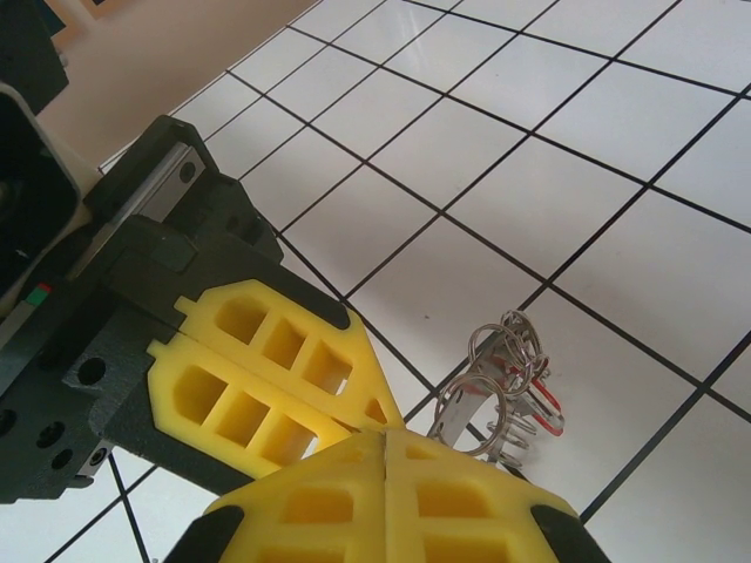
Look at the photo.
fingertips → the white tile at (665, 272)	25.4 cm
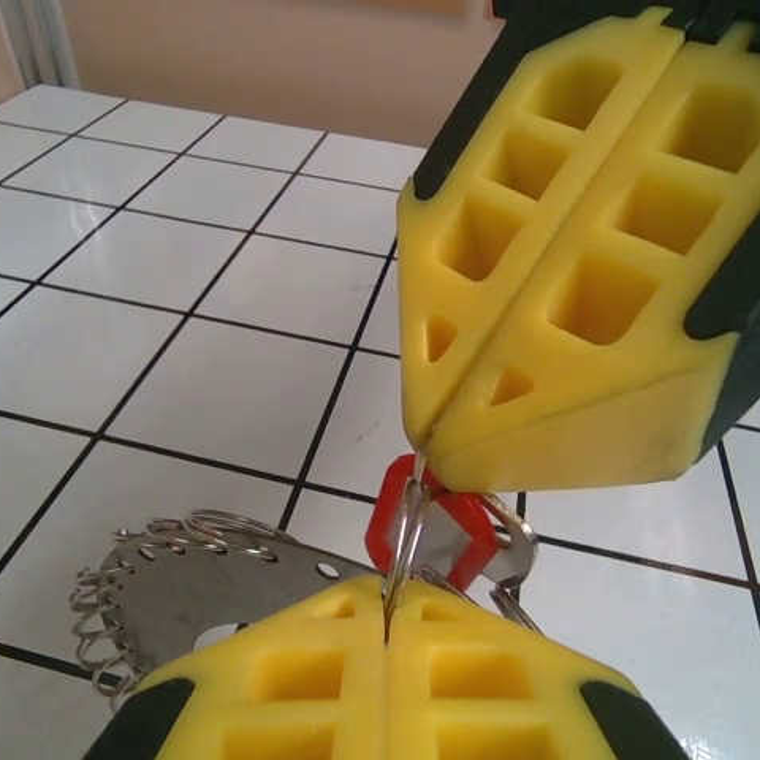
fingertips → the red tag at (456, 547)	1.7 cm
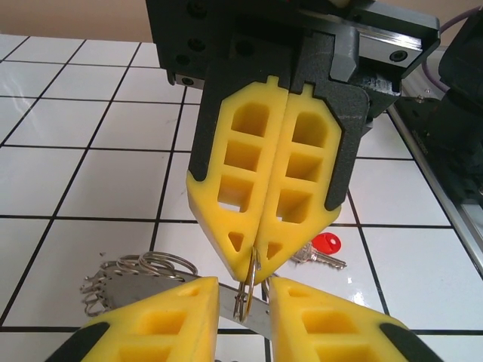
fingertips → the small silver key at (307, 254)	18.8 cm
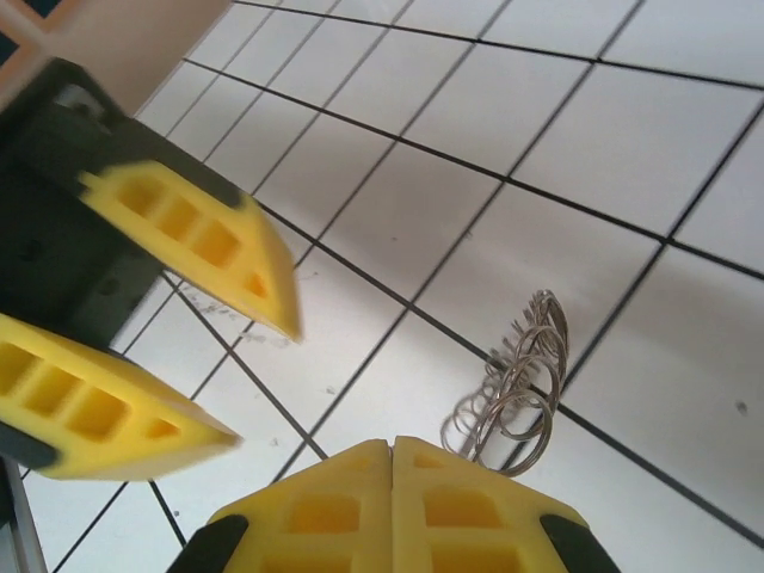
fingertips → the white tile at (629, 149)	24.9 cm
